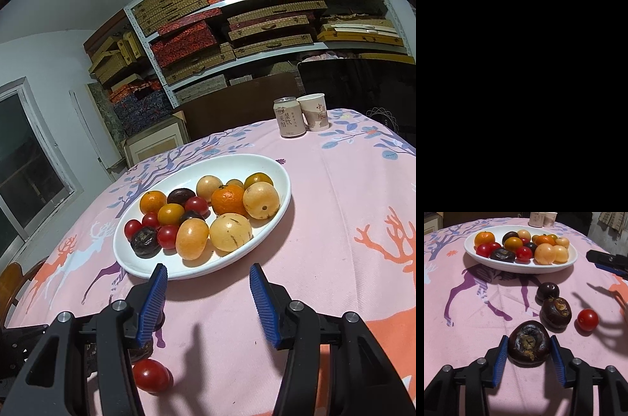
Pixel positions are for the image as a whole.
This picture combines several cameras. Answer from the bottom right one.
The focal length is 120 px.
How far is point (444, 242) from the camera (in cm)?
27.7
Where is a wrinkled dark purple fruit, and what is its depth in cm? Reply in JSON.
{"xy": [529, 343], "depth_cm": 10.9}
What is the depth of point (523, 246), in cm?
22.1
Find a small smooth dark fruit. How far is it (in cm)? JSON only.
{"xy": [548, 291], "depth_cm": 15.5}
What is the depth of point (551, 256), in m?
0.201
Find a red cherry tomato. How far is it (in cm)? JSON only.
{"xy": [587, 319], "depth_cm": 13.5}
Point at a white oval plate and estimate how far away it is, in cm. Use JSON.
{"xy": [523, 269], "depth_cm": 16.7}
